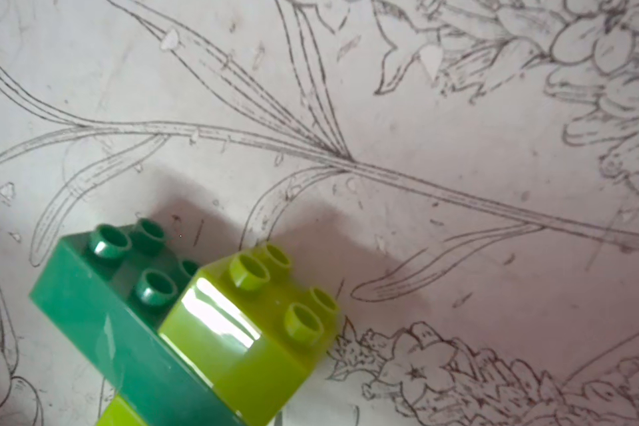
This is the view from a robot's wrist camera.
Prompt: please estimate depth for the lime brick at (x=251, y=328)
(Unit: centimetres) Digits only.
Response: 9.5

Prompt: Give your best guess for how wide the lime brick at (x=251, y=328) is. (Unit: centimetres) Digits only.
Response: 3.1

